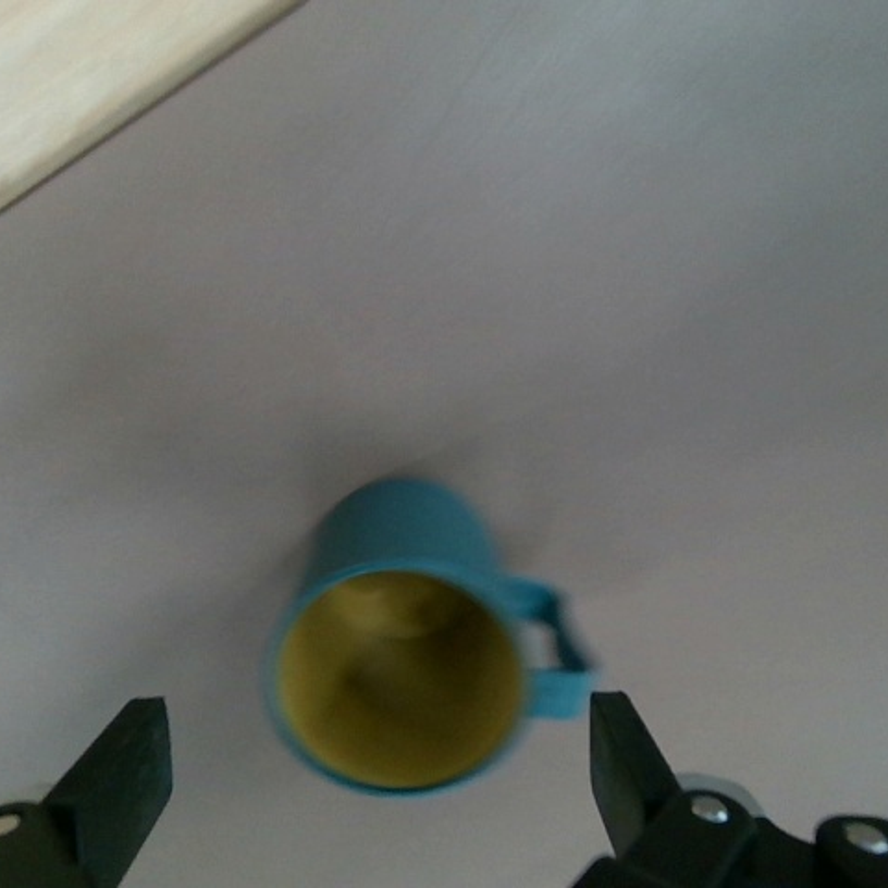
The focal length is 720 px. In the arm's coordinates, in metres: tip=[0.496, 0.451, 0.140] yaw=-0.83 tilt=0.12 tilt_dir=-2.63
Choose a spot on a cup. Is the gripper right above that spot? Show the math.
Cup: at (407, 648)
Going straight down, the gripper lands at: (407, 518)
Gap right in the image ≈ 0.000 m
Gap up in the image ≈ -0.052 m
Image right, in the arm's axes = (cos(yaw), sin(yaw)) = (cos(-0.83), sin(-0.83)) = (0.675, -0.738)
Image up, in the arm's axes = (-sin(yaw), cos(yaw)) = (0.738, 0.675)
Move = gap right · image right + gap up · image up = 0.000 · (0.675, -0.738) + (-0.052) · (0.738, 0.675) = (-0.038, -0.035) m
Goal = tip + move = (0.496, 0.451) + (-0.038, -0.035) = (0.458, 0.416) m
Distance to move = √((-0.038)² + (-0.035)²) = 0.052 m
Lined up (within 0.02 m)? 0.052 ≥ 0.02, so no
